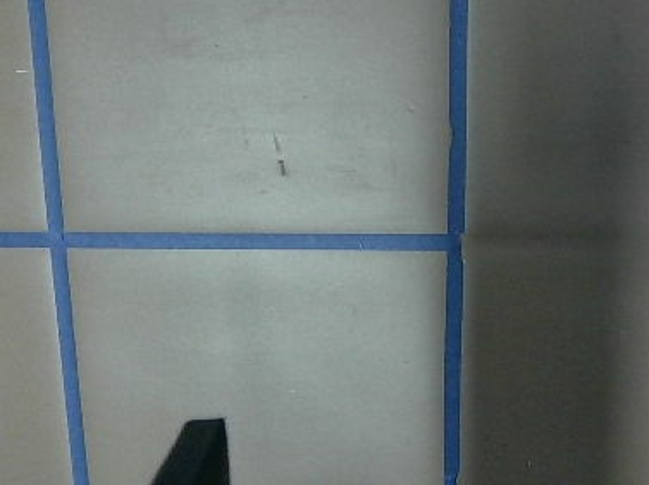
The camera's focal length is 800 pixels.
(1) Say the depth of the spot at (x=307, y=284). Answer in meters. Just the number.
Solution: 0.485
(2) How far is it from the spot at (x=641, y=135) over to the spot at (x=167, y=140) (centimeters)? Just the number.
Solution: 27.2
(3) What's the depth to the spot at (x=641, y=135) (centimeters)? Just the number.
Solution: 43.3
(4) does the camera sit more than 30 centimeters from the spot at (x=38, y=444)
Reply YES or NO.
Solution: YES
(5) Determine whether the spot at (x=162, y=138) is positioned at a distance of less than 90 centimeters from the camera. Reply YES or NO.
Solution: YES
